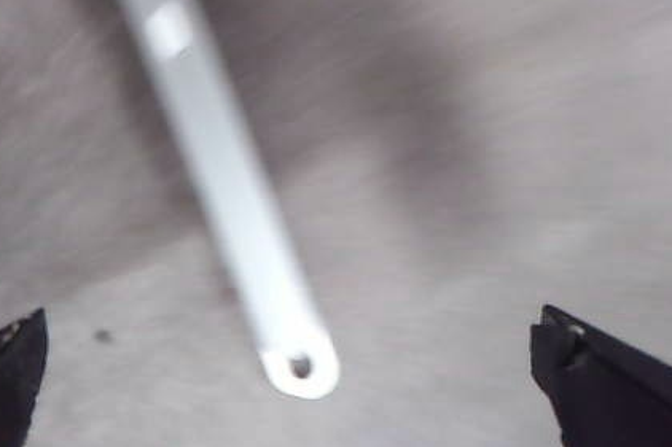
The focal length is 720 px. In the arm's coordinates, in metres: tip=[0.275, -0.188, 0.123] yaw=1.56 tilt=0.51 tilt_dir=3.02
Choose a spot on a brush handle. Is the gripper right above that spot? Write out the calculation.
Brush handle: at (273, 296)
Where the gripper would land: (274, 315)
Offset right in the picture: about 0.000 m
Offset up in the picture: about 0.006 m
Picture right, in the arm's axes = (cos(yaw), sin(yaw)) = (cos(1.56), sin(1.56)) = (0.011, 1.000)
Picture up, in the arm's axes = (-sin(yaw), cos(yaw)) = (-1.000, 0.011)
Move = offset right * picture right + offset up * picture up = 0.000 * (0.011, 1.000) + 0.006 * (-1.000, 0.011) = (-0.006, 0.000) m
New position = tip + move = (0.275, -0.188) + (-0.006, 0.000) = (0.269, -0.188) m
Distance to move = sqrt((-0.006)^2 + 0.000^2) = 0.006 m
Lined up (within 0.02 m)? 0.006 < 0.02, so yes
